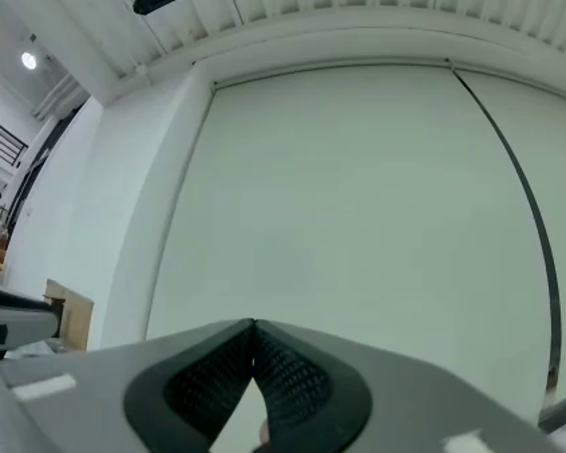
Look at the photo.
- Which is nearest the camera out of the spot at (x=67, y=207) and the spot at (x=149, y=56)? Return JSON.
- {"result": "spot at (x=67, y=207)"}
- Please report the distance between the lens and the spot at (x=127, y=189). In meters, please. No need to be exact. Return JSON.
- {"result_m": 0.75}
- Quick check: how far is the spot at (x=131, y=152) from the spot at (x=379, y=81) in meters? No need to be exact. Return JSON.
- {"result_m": 1.45}
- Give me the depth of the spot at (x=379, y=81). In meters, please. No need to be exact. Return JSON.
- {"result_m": 0.98}
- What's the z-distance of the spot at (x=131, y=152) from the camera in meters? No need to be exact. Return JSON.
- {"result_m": 0.87}
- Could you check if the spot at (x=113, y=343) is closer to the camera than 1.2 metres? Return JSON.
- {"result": true}
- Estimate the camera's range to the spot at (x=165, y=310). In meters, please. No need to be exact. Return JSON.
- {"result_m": 0.72}
